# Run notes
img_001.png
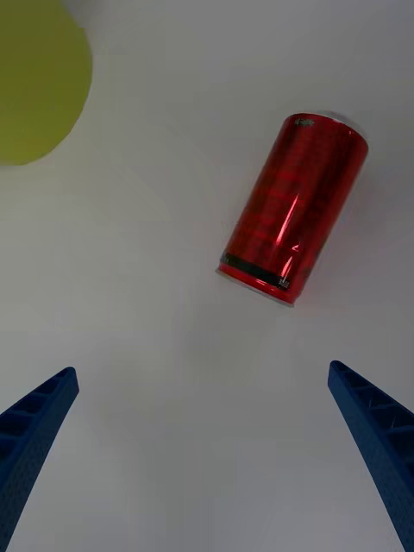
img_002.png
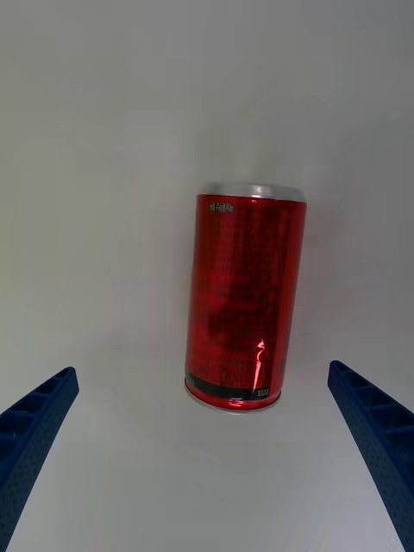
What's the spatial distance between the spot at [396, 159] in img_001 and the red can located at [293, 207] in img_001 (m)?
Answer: 0.082m
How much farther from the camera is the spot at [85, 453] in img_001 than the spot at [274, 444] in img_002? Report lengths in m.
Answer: 0.068m
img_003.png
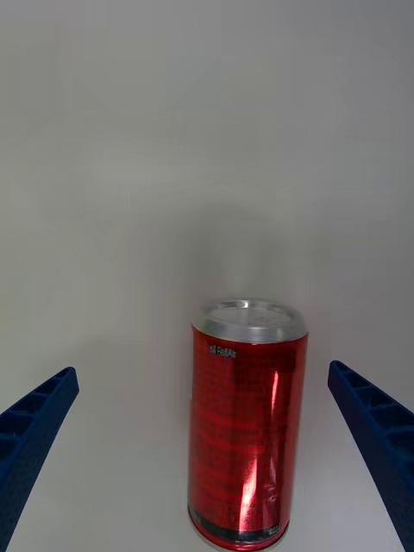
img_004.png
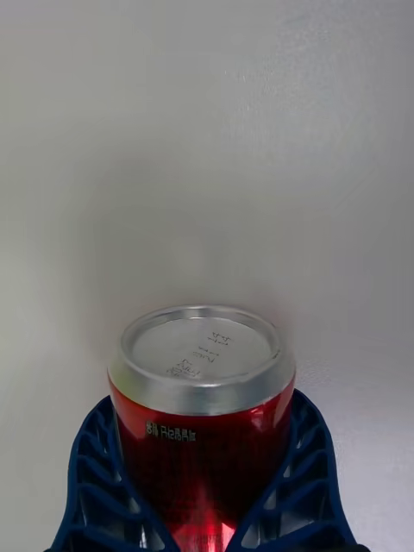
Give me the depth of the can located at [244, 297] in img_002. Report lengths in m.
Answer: 0.150m
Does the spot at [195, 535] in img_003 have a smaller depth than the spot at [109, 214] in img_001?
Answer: Yes
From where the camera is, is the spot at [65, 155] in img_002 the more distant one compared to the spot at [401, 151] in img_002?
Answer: Yes
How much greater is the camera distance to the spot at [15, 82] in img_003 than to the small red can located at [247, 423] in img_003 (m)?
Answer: 0.050m
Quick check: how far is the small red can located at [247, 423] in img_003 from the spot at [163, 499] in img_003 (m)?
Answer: 0.113m
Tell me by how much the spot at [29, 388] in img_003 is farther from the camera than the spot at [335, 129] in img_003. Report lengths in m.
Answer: 0.065m
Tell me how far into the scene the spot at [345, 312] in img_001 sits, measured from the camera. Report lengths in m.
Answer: 0.205m
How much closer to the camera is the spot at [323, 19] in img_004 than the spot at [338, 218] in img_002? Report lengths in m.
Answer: 0.070m
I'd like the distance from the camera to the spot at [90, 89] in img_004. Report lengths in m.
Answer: 0.118m
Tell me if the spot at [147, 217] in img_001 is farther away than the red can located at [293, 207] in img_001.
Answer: Yes
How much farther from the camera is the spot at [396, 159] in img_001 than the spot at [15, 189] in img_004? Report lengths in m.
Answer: 0.071m
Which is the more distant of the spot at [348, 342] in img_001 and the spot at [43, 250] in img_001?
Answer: The spot at [43, 250] in img_001
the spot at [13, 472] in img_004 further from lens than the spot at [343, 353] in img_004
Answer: Yes
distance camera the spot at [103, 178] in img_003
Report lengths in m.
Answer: 0.184m
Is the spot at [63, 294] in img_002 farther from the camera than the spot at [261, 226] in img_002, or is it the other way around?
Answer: The spot at [63, 294] in img_002
